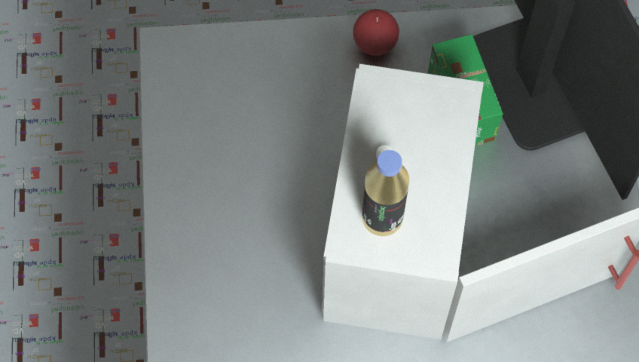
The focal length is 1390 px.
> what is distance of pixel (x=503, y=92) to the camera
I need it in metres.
2.20 m
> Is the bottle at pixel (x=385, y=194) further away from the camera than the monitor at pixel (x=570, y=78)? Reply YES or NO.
NO
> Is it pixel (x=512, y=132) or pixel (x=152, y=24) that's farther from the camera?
Pixel (x=152, y=24)
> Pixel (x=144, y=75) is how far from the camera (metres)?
2.22 m
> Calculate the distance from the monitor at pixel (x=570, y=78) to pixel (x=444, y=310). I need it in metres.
0.42 m
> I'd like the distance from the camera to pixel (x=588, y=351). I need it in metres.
2.03 m
